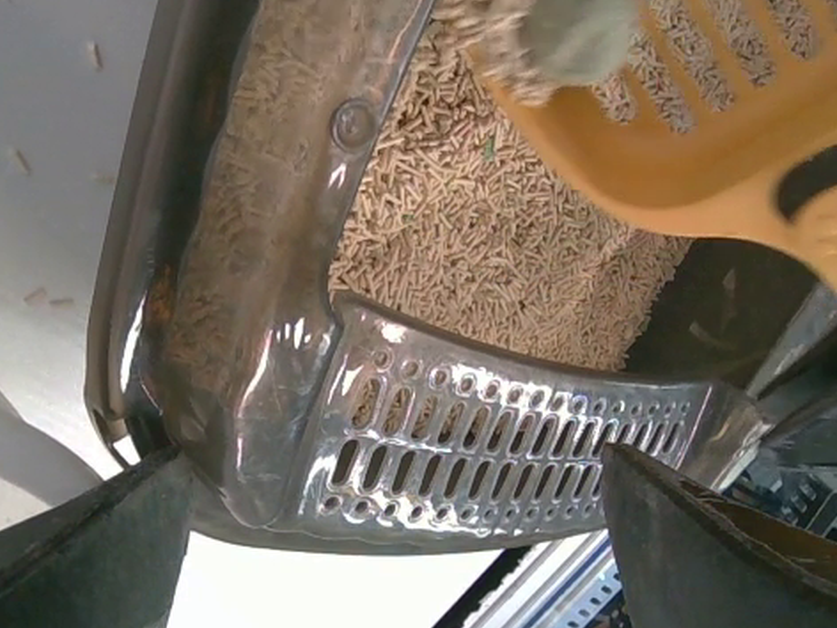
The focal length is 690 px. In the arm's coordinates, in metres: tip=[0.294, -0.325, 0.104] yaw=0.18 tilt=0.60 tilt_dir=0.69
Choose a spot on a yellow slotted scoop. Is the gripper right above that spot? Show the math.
Yellow slotted scoop: at (804, 169)
Where the gripper would land: (361, 423)
Error right in the picture ~ 0.106 m
Error up in the picture ~ 0.048 m
Picture right, in the arm's axes = (cos(yaw), sin(yaw)) = (cos(0.18), sin(0.18)) = (0.984, 0.179)
Picture up, in the arm's axes = (-sin(yaw), cos(yaw)) = (-0.179, 0.984)
Move = error right * picture right + error up * picture up = 0.106 * (0.984, 0.179) + 0.048 * (-0.179, 0.984) = (0.096, 0.066) m
New position = tip + move = (0.294, -0.325) + (0.096, 0.066) = (0.390, -0.259) m
Distance to move = sqrt(0.096**2 + 0.066**2) = 0.116 m
Lined up (within 0.02 m)? 0.116 >= 0.02, so no
